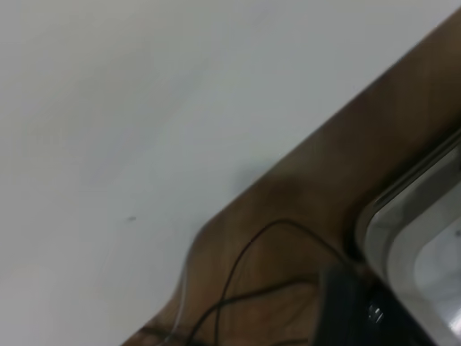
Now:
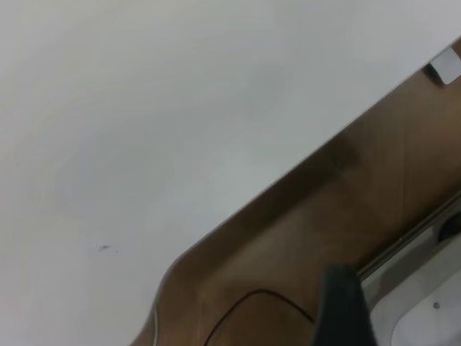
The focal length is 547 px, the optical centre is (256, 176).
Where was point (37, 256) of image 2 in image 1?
[79, 241]
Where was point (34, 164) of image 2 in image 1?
[64, 152]
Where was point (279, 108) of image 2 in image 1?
[300, 77]
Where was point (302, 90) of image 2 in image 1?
[321, 56]
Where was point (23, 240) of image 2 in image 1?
[65, 226]
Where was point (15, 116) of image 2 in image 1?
[39, 105]
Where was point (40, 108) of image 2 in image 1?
[63, 96]
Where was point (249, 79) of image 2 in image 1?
[266, 48]
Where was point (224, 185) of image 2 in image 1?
[250, 160]
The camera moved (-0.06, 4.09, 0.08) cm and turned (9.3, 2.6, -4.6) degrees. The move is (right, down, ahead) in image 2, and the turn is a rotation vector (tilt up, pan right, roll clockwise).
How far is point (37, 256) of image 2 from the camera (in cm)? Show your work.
Match in image 1: (79, 241)
Lens distortion: small
With the camera's turn undone = (79, 241) rotated by (-9.3, -2.6, 4.6) degrees = (36, 319)
Disparity in y = 319 − 256 = 63 px
Pixels from centre = 319 − 176 = 143 px
Depth = (focal length × move down − pixels from centre × move ahead) / disparity = (547 × 4.09 − 143 × 0.08) / 63 = (2237.23 − 11.44) / 63 = 2225.79 / 63 = 35.3 cm
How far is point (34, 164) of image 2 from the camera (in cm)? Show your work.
Match in image 1: (64, 152)
Lens distortion: small
With the camera's turn undone = (64, 152) rotated by (-9.3, -2.6, 4.6) degrees = (34, 225)
Disparity in y = 225 − 164 = 61 px
Pixels from centre = 225 − 176 = 49 px
Depth = (focal length × move down − pixels from centre × move ahead) / disparity = (547 × 4.09 − 49 × 0.08) / 61 = (2237.23 − 3.92) / 61 = 2233.31 / 61 = 36.6 cm
